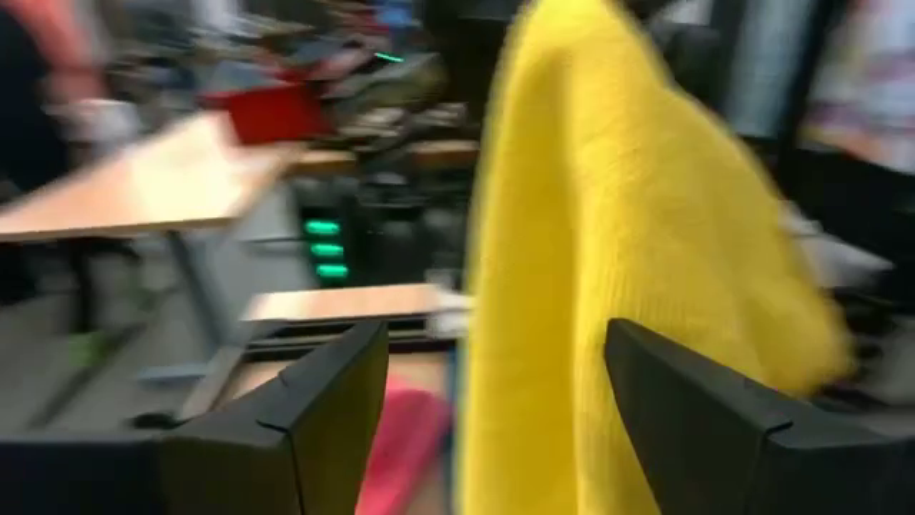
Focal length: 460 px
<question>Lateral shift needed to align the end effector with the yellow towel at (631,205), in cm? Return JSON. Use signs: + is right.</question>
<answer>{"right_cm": 3.2}</answer>
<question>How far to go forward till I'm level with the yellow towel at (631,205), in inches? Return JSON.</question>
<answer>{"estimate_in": 0.6}</answer>
